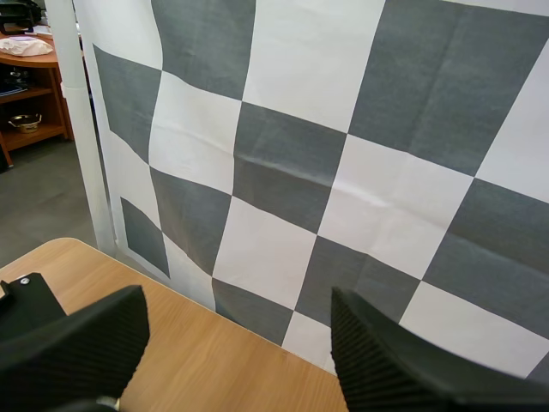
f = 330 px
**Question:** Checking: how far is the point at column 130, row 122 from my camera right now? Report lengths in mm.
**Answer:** ~580 mm

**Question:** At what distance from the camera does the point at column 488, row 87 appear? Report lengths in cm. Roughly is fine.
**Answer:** ~33 cm

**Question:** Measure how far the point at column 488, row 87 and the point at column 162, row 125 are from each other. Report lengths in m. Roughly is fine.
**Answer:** ~0.45 m

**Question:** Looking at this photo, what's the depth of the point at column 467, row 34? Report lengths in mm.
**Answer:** ~324 mm

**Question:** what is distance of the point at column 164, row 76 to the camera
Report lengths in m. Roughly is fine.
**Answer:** ~0.51 m

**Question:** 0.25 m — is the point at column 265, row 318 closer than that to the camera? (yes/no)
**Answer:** No

